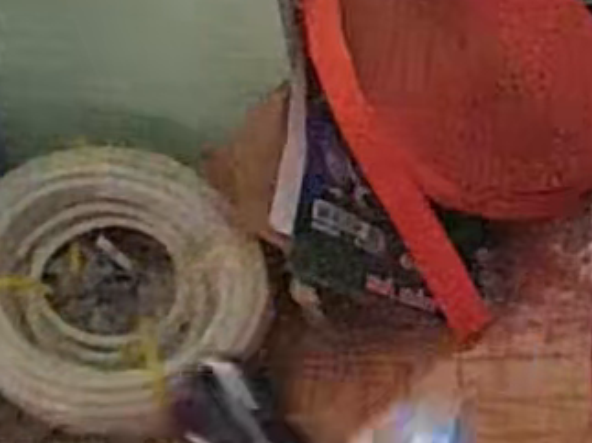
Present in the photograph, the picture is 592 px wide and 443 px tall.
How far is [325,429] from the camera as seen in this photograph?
4.883 ft

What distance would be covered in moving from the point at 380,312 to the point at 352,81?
0.323 meters

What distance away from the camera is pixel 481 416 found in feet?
4.951

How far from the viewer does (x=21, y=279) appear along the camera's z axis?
159.4 cm

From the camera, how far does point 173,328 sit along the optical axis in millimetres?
1603

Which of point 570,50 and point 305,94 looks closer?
point 305,94

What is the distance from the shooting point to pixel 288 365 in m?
1.501

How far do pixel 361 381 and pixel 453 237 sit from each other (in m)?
0.256

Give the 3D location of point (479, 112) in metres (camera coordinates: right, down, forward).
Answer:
(0.266, -0.158, 1.612)

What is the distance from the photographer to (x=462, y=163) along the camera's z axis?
1610 millimetres

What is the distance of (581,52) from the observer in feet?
5.677

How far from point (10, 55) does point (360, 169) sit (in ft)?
1.738

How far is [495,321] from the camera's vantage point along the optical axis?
1609 millimetres

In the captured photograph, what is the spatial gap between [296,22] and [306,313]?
1.347 feet

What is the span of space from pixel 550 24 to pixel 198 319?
2.303 ft

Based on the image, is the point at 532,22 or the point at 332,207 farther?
the point at 532,22

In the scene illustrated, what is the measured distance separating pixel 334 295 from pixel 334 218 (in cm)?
10.3

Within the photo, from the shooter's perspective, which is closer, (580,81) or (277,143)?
(277,143)

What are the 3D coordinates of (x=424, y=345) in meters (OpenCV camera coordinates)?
(0.181, 0.173, 1.573)

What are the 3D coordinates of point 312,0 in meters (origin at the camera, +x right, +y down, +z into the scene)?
(0.024, -0.311, 1.581)

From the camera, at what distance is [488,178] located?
1.617 metres
